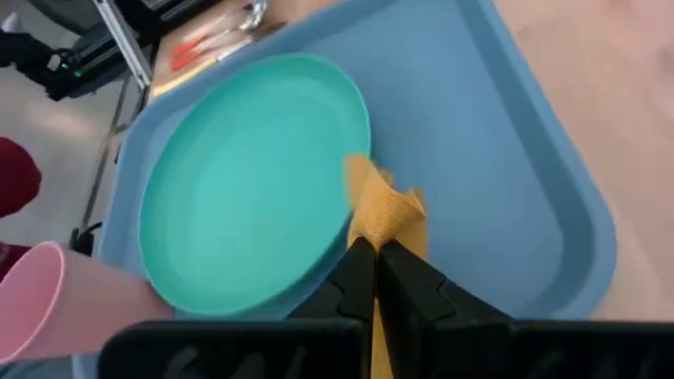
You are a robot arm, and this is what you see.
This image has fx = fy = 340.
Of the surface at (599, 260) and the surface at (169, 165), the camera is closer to the surface at (599, 260).
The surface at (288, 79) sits three hundred forty-four millimetres from the camera.
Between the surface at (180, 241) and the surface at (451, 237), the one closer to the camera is the surface at (451, 237).
